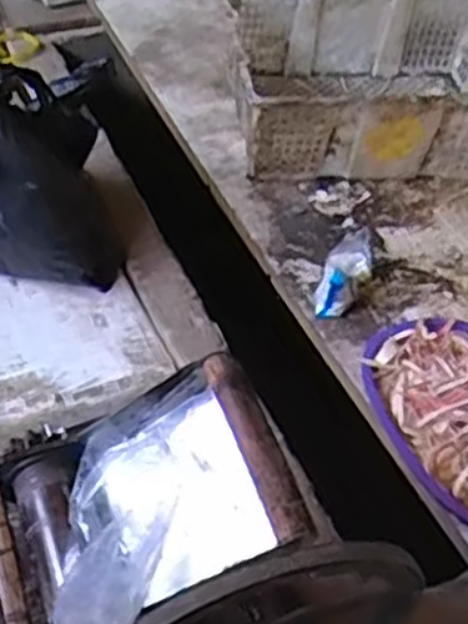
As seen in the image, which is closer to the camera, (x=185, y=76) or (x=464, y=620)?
(x=464, y=620)

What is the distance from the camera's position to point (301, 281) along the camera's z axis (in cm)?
119.9

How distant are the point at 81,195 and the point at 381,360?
0.428 meters

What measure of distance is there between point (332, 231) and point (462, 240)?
0.197 metres

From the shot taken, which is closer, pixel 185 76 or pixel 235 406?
pixel 235 406

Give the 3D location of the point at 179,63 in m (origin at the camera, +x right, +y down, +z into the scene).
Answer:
(-0.102, -0.459, 1.589)

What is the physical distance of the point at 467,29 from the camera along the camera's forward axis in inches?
61.64

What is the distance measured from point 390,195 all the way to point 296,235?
185 mm

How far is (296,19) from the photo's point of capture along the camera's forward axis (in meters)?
1.515

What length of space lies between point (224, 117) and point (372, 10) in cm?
33.8

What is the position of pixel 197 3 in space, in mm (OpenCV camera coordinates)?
(-76, -639, 1789)

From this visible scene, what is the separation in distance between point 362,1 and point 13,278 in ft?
2.597

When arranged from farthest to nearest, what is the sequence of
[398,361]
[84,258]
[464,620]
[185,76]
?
[185,76]
[84,258]
[398,361]
[464,620]

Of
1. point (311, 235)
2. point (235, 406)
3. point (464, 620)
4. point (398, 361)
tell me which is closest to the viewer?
point (235, 406)

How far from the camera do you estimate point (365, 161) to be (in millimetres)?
1361

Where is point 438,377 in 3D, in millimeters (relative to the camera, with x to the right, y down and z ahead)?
(235, 76, 999)

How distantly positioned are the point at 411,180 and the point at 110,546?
946 millimetres

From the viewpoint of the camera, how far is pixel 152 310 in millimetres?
1162

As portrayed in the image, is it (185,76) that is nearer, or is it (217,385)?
(217,385)

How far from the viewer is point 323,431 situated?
1568 millimetres

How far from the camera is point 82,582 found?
56.2 centimetres

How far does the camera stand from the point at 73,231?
112.8 centimetres

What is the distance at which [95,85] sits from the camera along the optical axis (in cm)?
111.2
